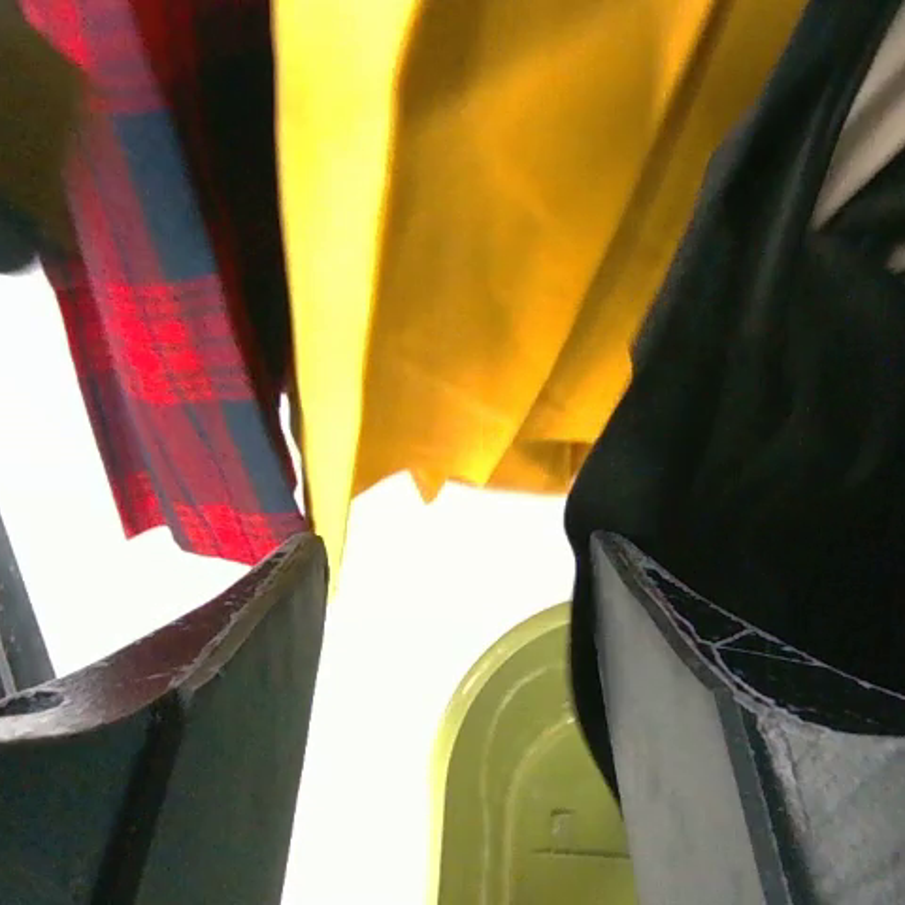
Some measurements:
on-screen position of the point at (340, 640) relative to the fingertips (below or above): Below.
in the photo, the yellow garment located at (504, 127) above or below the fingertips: Above.
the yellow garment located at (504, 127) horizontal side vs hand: Right.
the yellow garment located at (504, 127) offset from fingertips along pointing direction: 125 millimeters.
